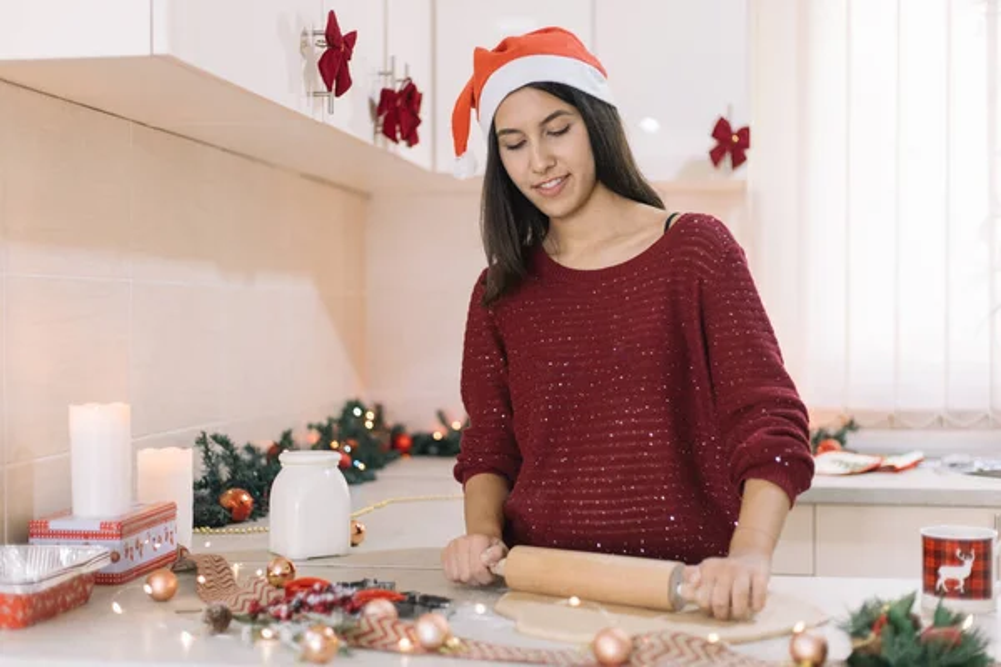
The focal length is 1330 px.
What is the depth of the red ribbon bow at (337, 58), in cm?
192.1
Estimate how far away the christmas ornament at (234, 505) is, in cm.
205.1
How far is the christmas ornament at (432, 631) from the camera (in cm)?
124.0
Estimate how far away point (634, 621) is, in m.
1.334
